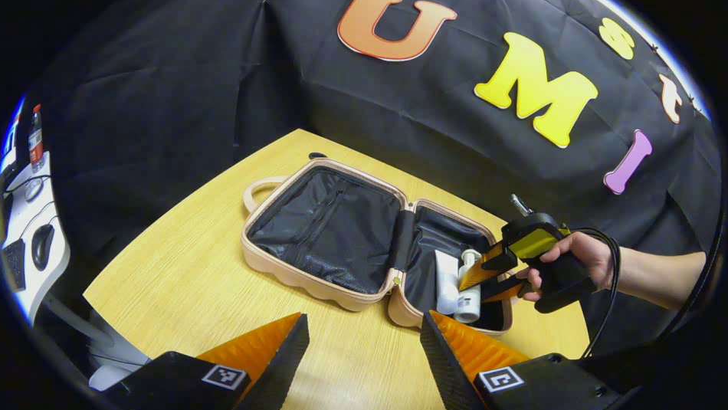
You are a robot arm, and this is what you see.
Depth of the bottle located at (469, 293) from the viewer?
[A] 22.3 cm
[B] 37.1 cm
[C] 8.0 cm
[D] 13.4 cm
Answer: [B]
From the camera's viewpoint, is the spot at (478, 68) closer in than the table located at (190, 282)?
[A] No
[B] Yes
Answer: [A]
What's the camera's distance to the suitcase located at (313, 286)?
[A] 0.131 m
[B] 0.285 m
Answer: [B]
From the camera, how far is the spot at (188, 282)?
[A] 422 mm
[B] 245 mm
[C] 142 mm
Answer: [B]
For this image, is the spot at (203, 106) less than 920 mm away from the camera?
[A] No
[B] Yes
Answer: [B]
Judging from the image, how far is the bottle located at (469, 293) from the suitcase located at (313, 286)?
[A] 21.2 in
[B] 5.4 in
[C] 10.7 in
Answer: [C]
